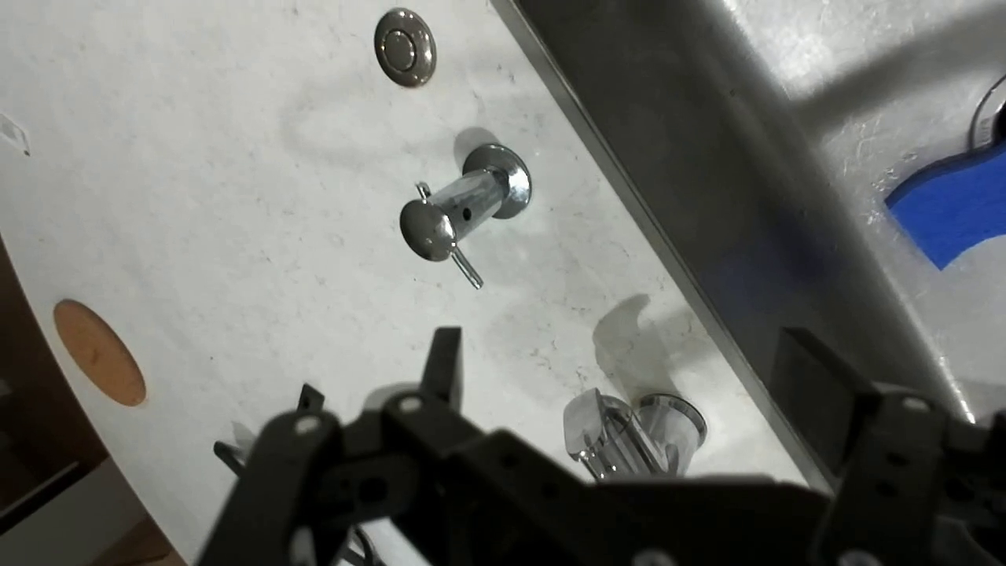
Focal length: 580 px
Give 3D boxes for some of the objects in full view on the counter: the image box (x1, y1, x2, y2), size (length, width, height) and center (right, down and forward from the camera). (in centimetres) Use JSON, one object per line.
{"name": "chrome faucet", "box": [399, 144, 531, 289], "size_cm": [6.5, 3.4, 8.1], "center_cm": [-1.4, -4.2, 34.3]}

